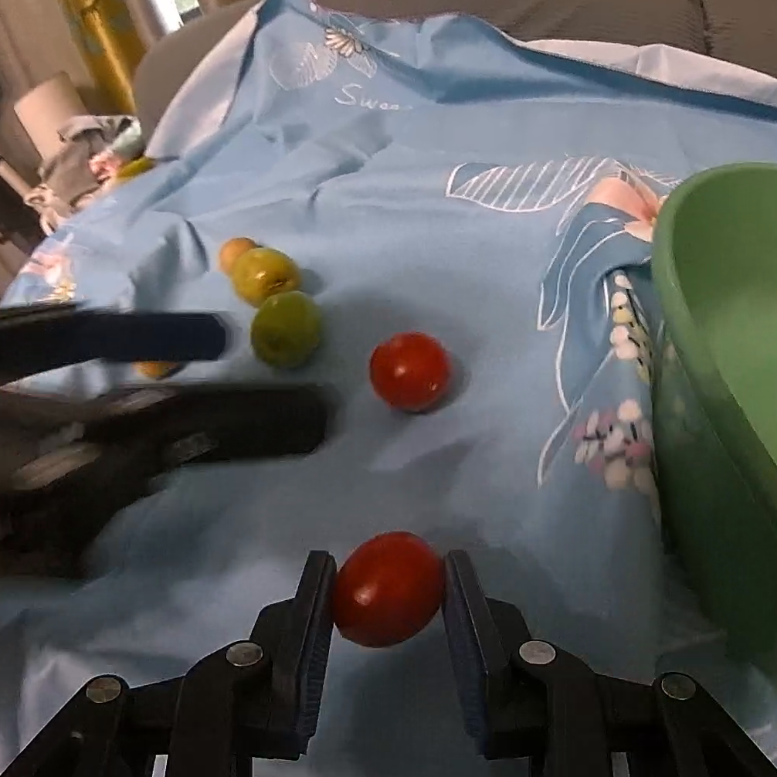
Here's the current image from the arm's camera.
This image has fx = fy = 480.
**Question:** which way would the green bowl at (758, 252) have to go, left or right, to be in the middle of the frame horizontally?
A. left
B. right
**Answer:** A

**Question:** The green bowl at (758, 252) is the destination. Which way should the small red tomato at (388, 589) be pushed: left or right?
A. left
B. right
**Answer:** B

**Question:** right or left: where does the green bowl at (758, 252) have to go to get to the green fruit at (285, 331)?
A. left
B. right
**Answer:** A

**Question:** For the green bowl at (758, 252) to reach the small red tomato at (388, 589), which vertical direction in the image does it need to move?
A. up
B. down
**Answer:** B

